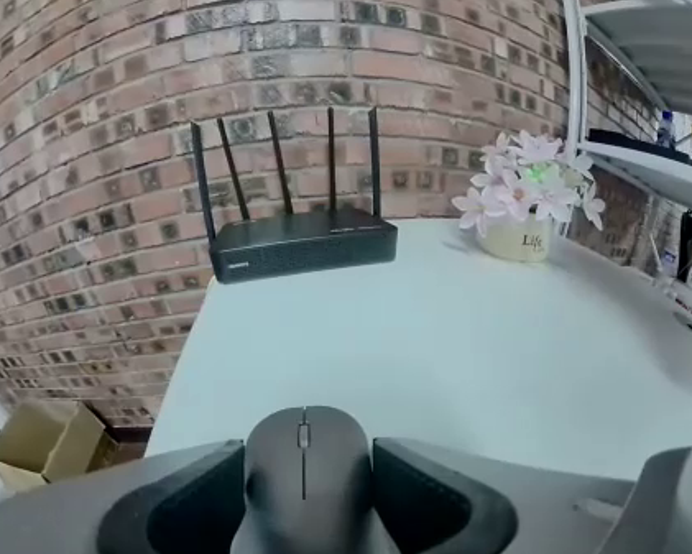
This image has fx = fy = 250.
**Question:** need distance the dark grey wireless mouse @ [304, 531] to the black router @ [304, 244]
Report lengths in metres.
**Answer:** 0.276 m

**Question:** Distance of point [442, 191] from the lens (metres)?
**Answer:** 0.595 m

**Question:** How far do you reckon point [442, 191] is from point [178, 124] (metres)?
**Answer:** 0.591 m

**Question:** Depth-wise, how much farther is point [178, 124] than the black router @ [304, 244] (metres)?
**Answer:** 0.094 m

**Question:** I'd like to know how much farther point [160, 370] is than point [176, 217] from where the camera is. Report lengths in metres.
**Answer:** 0.130 m

**Question:** Distance of the dark grey wireless mouse @ [304, 531] from the lens (metres)?
**Answer:** 0.056 m

**Question:** Which has the larger distance to the camera, point [140, 155] or point [206, 503]?
**Answer:** point [140, 155]

